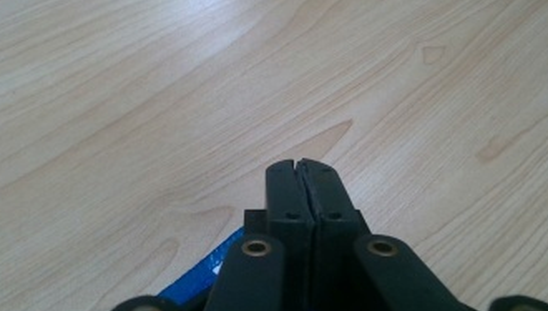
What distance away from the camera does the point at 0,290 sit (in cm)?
11.9

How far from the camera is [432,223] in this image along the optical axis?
153mm

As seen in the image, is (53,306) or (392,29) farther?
(392,29)

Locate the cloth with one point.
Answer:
[210, 271]

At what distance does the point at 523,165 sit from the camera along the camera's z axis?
17.4 centimetres

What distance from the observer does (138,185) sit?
0.15 m

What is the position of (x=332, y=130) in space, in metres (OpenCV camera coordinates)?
(0.028, -0.012, 0.172)

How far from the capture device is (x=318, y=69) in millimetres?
191

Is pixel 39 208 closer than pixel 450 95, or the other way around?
pixel 39 208

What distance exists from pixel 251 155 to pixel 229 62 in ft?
0.18

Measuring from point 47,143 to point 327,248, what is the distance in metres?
0.13

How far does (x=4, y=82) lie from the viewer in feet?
0.54

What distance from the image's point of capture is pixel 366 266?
68 mm

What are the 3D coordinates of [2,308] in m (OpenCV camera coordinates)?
(-0.092, 0.052, 0.117)

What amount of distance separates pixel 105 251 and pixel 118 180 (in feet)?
0.10

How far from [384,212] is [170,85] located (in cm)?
11.5

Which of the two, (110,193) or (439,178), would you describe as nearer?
(110,193)

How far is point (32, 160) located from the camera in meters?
0.15
